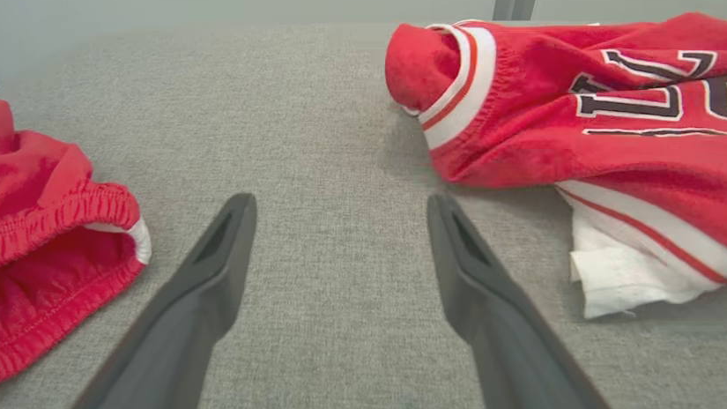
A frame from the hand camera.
[request] what depth is pixel (338, 393) at
A. 0.105 meters
B. 0.069 meters
C. 0.161 meters
[reply] C
[request] Quick one: depth of pixel (663, 261)?
A. 0.289 meters
B. 0.168 meters
[reply] B
[request] Tell me the distance from the camera to pixel (636, 118).
A. 0.210 meters
B. 0.130 meters
C. 0.081 meters
[reply] A
[request] Answer this for the image: pixel (626, 169) closer to the camera than pixel (276, 123)?
A. No
B. Yes
[reply] B
[request] What is the depth value of pixel (666, 105)?
A. 0.218 meters
B. 0.402 meters
[reply] A
[request] Find the distance between pixel (338, 393) and pixel (663, 261).
A. 0.129 meters
B. 0.080 meters
C. 0.049 meters
D. 0.209 meters
[reply] A
[request] Along the viewing direction, how far away is pixel (522, 197)?
A. 0.220 meters
B. 0.955 meters
C. 1.988 meters
D. 0.458 meters
[reply] A
[request] If you stretched a string from pixel (666, 105) straight to pixel (626, 169), how long would it be?
A. 0.023 meters
B. 0.120 meters
C. 0.040 meters
D. 0.070 meters
[reply] D
